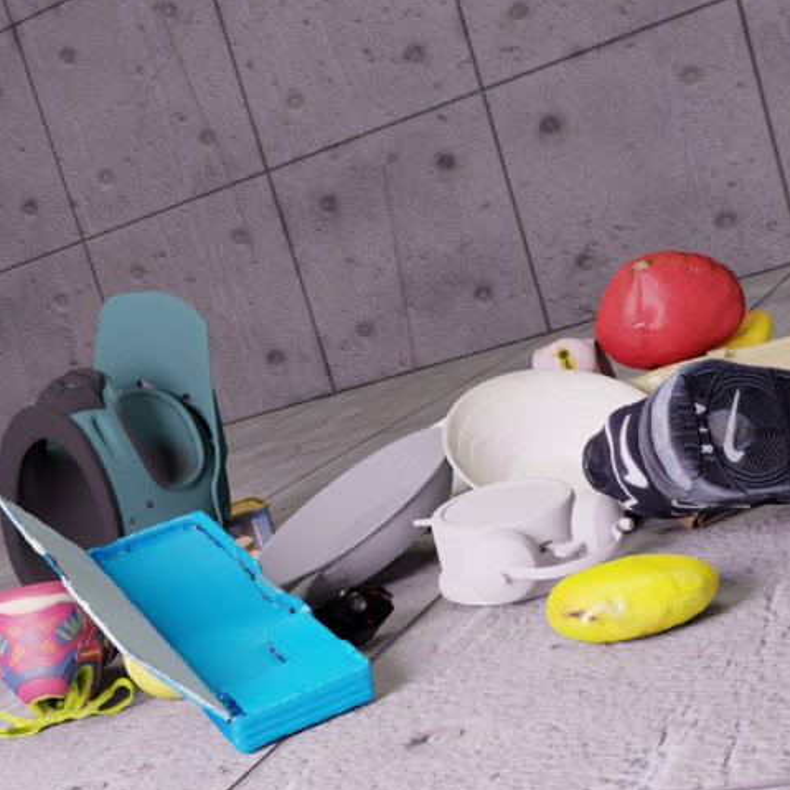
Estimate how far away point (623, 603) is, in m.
0.814
